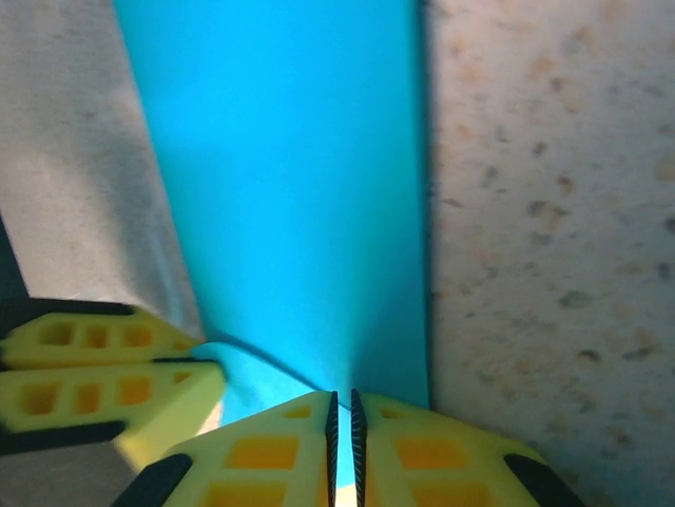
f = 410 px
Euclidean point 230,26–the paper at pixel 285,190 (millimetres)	36
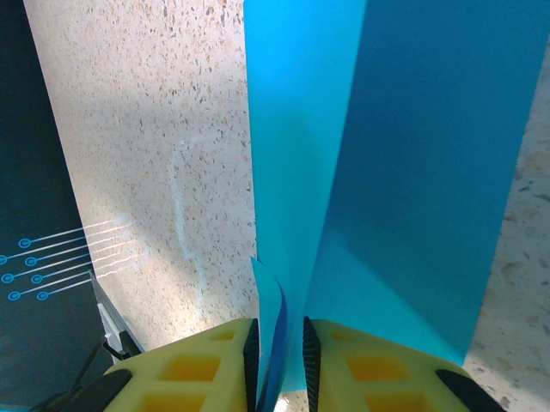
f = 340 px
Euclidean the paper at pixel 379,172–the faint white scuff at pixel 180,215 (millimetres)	160
